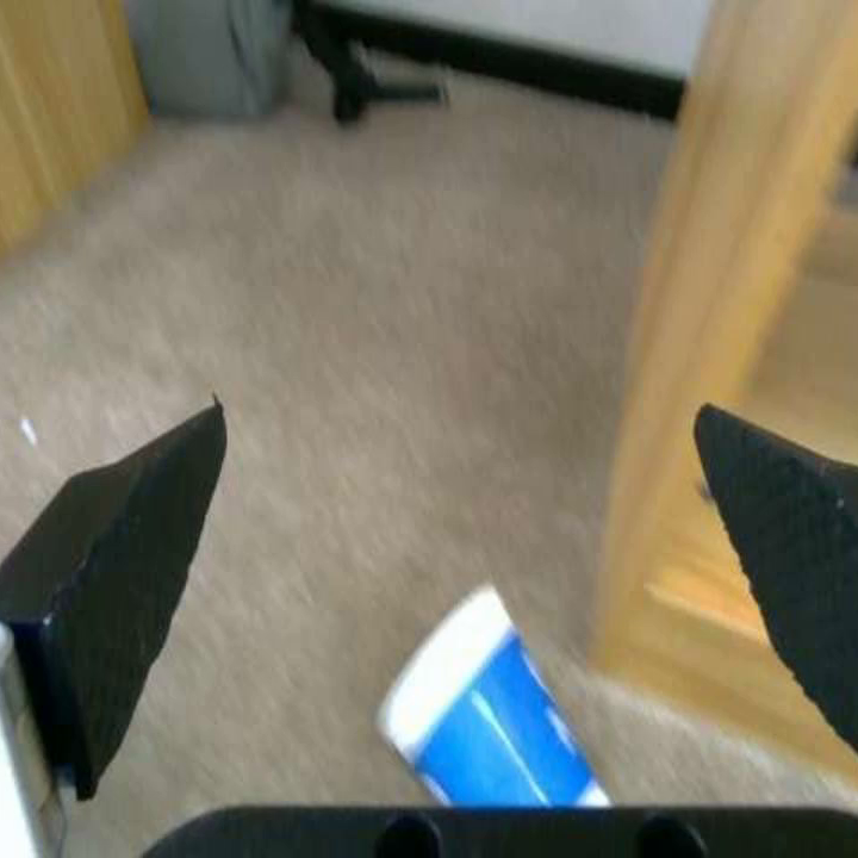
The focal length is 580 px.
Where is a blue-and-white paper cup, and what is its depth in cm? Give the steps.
Position in the image: (468, 713)
Endpoints: (412, 767), (548, 693)
Apparent span = √((548 - 412)² + (767 - 693)²) = 155 px
Real span ≈ 8.4 cm
Depth = focal length · real span / apparent span = 580 · 8.4 / 155 = 31.4 cm
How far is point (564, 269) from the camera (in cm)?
62.6
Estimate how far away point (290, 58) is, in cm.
82.2
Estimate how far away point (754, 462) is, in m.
0.103
